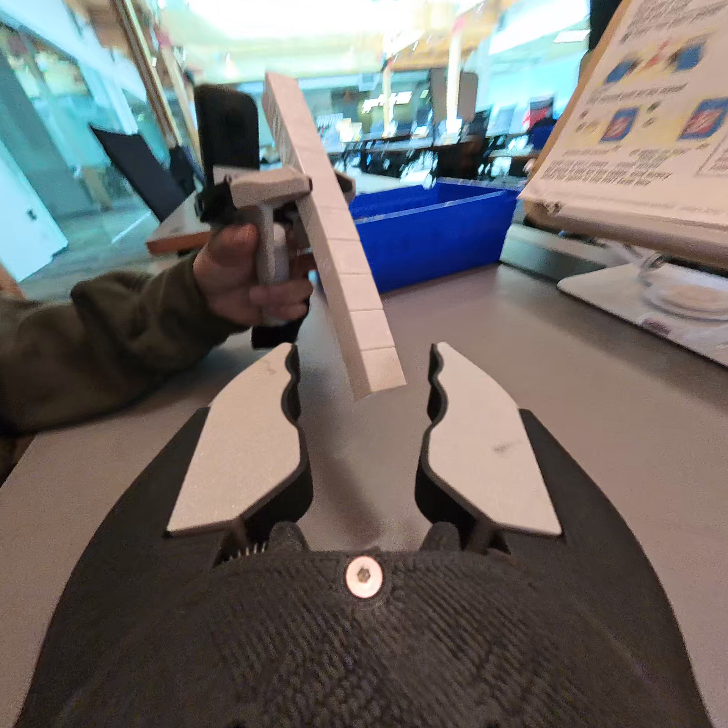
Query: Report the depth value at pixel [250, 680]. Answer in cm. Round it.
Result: The z-distance from the camera to pixel [250, 680] is 4 cm.
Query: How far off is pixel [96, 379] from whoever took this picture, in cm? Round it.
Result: Pixel [96, 379] appears at a camera distance of 28 cm.
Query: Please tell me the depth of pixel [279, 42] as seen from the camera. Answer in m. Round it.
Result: Relative to the camera, pixel [279, 42] sits at a depth of 4.83 m.
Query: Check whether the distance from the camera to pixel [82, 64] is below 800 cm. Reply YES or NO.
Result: YES.
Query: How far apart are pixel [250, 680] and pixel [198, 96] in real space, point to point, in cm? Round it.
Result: The distance from pixel [250, 680] to pixel [198, 96] is 31 cm.
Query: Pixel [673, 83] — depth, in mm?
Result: The depth of pixel [673, 83] is 251 mm.
